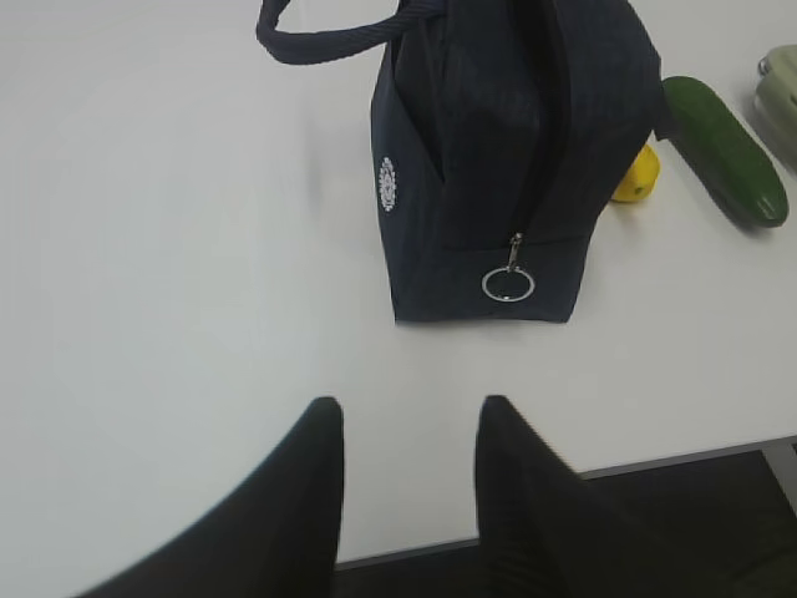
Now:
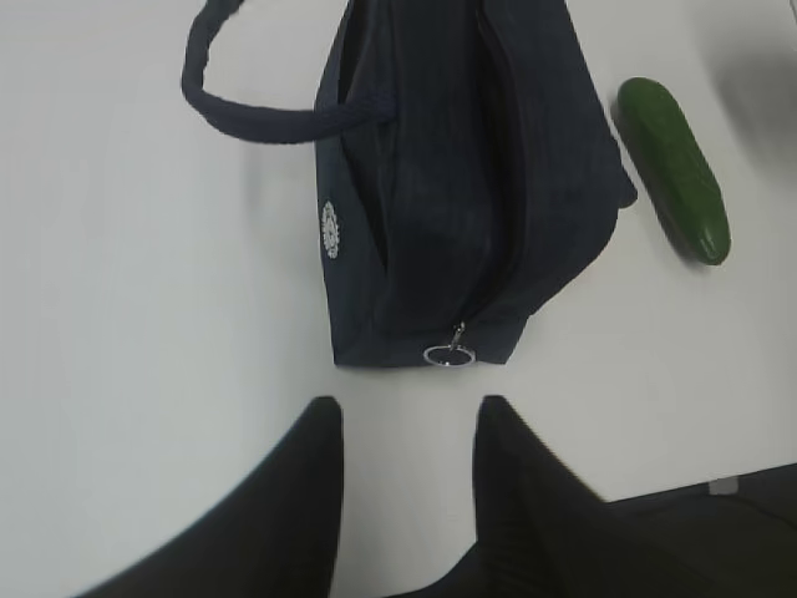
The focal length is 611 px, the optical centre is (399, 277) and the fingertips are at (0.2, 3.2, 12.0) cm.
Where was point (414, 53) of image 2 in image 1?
out of view
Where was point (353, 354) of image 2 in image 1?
[412, 293]
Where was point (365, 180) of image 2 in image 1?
[418, 105]
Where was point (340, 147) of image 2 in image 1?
[393, 89]
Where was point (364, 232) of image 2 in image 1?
[418, 155]
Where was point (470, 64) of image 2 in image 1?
out of view
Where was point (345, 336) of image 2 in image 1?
[403, 279]
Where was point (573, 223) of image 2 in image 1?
[618, 100]
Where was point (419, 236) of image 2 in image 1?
[470, 114]
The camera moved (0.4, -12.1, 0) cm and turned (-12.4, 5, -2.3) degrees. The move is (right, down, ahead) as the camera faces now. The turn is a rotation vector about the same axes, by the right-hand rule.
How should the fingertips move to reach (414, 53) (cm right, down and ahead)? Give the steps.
In image 1: out of view, so can't triangulate
Depth ≈ 27.2 cm
Right of the camera = (x - centre x) · depth / focal length = (414 - 399) · 27.2 / 611 = 0.7 cm
Down from the camera = (y - centre y) · depth / focal length = (53 - 277) · 27.2 / 611 = -10.0 cm
Offset = (right, down, depth) - fingertips = (0.7, -10.0, 27.2) - (0.2, 3.2, 12.0) = (0.5, -13.2, 15.2) cm
Between the fingers? no
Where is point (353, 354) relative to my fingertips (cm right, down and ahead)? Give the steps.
In image 1: (412, 293)
Lens distortion: small
Corrected for the turn = (412, 293) rotated by (12.4, -5, 2.3) degrees = (360, 159)
Disparity in y = 159 - 354 = -195 px
Pixels from centre = 159 - 277 = -118 px
Depth = (focal length · move down - pixels from centre · move ahead) / disparity = (611 · (-12.1) - (-118) · 0) / (-195) = (-7393.1 - 0) / (-195) = -7393.1 / (-195) = 37.9 cm
Right of the camera = (x - centre x) · depth / focal length = (353 - 399) · 37.9 / 611 = -2.9 cm
Down from the camera = (y - centre y) · depth / focal length = (354 - 277) · 37.9 / 611 = 4.8 cm
Offset = (right, down, depth) - fingertips = (-2.9, 4.8, 37.9) - (0.2, 3.2, 12.0) = (-3.1, 1.6, 25.9) cm
Between the fingers? no
